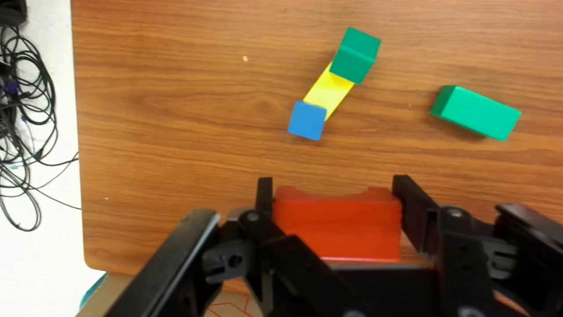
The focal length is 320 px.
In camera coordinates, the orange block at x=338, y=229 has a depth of 0.15 m.
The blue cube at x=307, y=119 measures 0.03 m across.
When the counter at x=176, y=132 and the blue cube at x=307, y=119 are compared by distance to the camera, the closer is the blue cube.
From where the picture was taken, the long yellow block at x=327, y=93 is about 0.31 m away.
